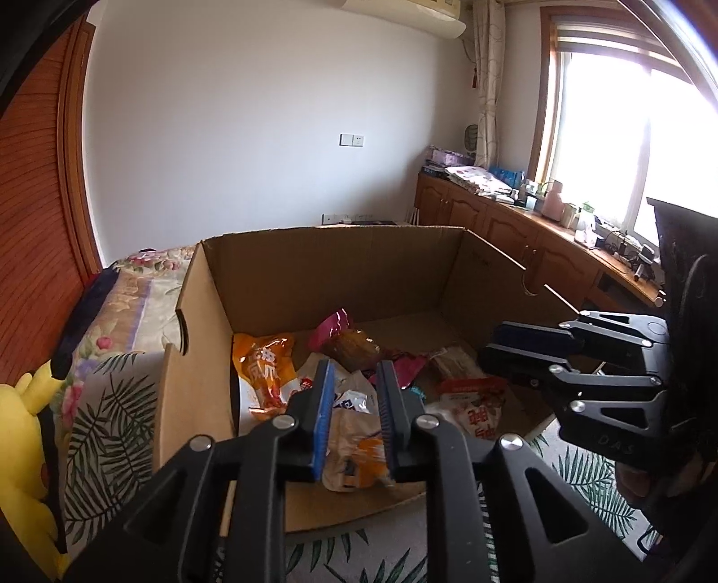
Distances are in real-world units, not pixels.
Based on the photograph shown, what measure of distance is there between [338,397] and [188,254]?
1.035 metres

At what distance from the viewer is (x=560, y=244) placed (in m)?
1.042

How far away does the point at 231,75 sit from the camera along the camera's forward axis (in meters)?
1.155

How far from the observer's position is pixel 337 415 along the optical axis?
7.88 inches

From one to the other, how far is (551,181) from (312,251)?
1717 millimetres

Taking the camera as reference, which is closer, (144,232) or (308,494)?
(308,494)

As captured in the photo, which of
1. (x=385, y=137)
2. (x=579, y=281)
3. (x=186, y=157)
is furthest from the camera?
(x=385, y=137)

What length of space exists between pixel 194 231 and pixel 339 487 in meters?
1.970

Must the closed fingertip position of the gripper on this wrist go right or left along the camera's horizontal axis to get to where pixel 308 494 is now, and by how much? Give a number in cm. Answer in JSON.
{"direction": "left", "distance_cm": 3.6}

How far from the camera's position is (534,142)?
4.414ft

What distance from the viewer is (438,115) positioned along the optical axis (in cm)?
177.3

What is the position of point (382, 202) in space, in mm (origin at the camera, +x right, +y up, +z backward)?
(201, 755, -2083)

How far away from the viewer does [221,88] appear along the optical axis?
1.186 m

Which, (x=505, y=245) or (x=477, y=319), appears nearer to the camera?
(x=477, y=319)

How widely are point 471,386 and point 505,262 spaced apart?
13.8cm

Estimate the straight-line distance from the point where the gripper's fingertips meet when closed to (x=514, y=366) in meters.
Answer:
0.085

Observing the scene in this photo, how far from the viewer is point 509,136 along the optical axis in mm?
1507

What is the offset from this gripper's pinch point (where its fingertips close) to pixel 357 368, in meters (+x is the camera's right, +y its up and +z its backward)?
(0.001, -0.033, -0.128)

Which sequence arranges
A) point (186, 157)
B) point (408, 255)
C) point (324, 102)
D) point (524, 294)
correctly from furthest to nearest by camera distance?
point (324, 102) → point (186, 157) → point (408, 255) → point (524, 294)

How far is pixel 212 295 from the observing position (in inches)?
9.05

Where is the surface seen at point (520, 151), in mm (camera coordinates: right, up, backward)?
(1137, 1014, -1472)

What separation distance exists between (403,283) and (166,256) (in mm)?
1029

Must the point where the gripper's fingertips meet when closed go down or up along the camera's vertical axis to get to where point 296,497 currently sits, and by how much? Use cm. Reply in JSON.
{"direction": "down", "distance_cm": 11.4}

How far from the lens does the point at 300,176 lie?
1.748 meters

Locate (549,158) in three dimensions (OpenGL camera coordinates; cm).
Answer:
(130.2, 94.5, -135.6)

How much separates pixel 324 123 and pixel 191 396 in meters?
1.903

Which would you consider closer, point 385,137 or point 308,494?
point 308,494
